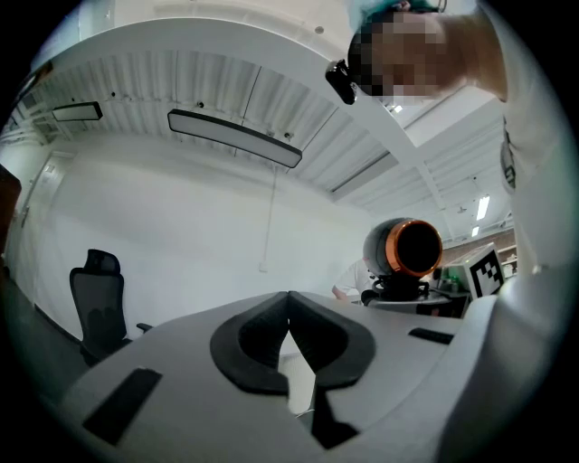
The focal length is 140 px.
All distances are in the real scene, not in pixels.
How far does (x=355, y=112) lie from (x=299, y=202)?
45.76 inches

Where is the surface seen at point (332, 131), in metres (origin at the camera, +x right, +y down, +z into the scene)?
(0.435, -0.953, 1.130)

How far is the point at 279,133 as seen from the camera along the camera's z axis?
1.212 meters

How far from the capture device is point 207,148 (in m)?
1.388

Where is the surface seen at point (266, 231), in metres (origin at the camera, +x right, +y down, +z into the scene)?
(-0.228, 0.031, 1.432)

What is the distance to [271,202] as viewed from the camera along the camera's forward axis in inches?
61.62

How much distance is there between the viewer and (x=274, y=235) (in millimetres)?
1460

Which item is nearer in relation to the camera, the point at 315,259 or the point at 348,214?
the point at 315,259

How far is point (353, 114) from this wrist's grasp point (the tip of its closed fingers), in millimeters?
1228

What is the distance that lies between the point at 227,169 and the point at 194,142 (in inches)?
22.45

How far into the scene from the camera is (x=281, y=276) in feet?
4.476

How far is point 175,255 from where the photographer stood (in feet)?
3.249

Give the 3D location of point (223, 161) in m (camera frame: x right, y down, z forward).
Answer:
(-0.761, -0.807, 1.441)

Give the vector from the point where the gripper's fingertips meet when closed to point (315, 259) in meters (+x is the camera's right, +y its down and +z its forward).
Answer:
(0.321, 0.320, 1.487)

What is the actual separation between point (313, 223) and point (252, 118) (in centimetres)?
136.1

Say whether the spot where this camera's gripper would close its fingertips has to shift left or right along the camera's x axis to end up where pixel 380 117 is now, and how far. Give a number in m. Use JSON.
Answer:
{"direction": "right", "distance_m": 0.692}

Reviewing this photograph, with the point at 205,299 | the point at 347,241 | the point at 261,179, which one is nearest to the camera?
the point at 205,299

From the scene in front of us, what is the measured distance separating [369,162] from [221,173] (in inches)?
69.14

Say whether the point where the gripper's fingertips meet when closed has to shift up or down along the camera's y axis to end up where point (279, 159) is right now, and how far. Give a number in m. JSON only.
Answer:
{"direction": "up", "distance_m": 0.665}

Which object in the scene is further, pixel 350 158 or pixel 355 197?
pixel 355 197

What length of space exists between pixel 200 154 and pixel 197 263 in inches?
49.13

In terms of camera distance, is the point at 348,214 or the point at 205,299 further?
the point at 348,214

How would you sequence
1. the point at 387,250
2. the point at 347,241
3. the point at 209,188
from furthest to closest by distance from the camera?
the point at 347,241, the point at 209,188, the point at 387,250

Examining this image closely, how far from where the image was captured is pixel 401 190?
69.37 inches

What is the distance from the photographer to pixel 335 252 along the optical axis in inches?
69.46

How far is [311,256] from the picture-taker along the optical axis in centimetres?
158.6

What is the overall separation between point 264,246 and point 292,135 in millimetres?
1174
